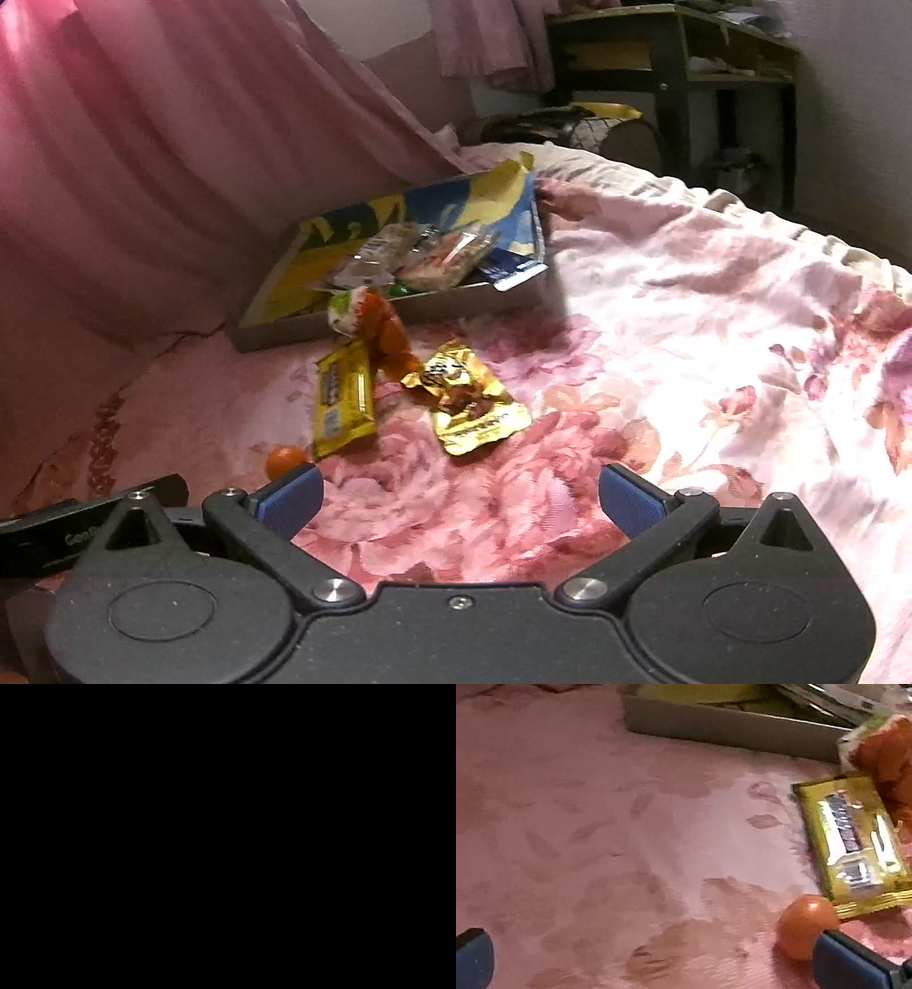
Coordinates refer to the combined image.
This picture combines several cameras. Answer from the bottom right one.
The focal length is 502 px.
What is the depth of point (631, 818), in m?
0.323
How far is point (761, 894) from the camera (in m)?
0.276
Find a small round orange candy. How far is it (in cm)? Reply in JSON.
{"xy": [806, 926], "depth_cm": 23.2}
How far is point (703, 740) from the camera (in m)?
0.391
